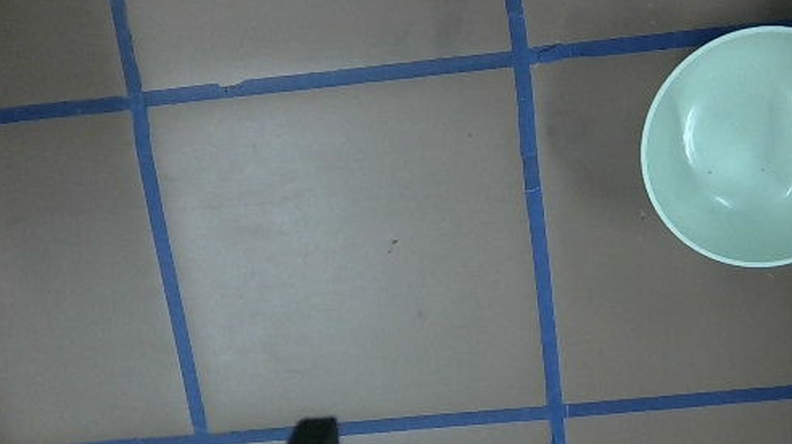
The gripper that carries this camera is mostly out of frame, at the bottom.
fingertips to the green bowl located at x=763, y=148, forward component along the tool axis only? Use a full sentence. Along the tool axis, the green bowl located at x=763, y=148 sits beyond the tool tip by 30.9 cm.
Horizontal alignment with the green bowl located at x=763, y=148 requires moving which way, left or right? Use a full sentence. With the gripper as reference, the green bowl located at x=763, y=148 sits to the right.
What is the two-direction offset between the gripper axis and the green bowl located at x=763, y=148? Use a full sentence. The sideways and vertical offset from the gripper's axis to the green bowl located at x=763, y=148 is 14.6 cm right and 3.1 cm up.
